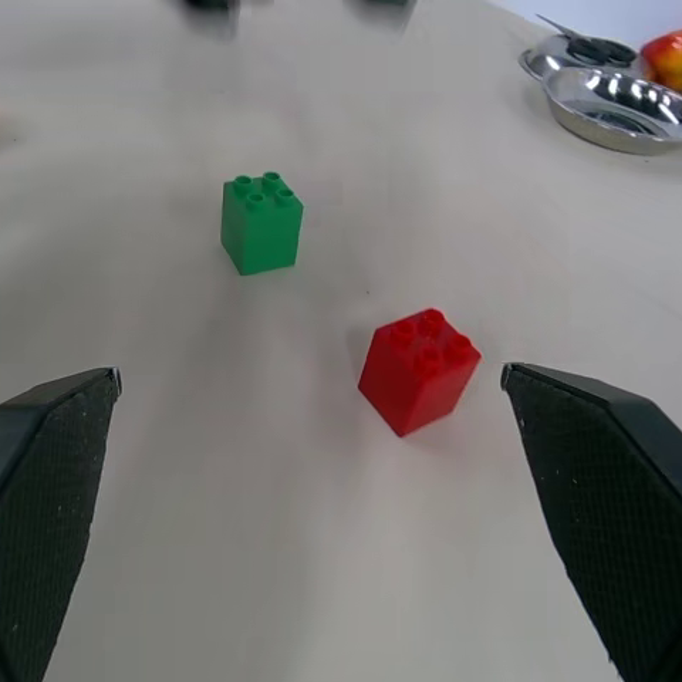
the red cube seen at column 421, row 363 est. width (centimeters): 5
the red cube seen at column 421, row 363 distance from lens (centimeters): 21
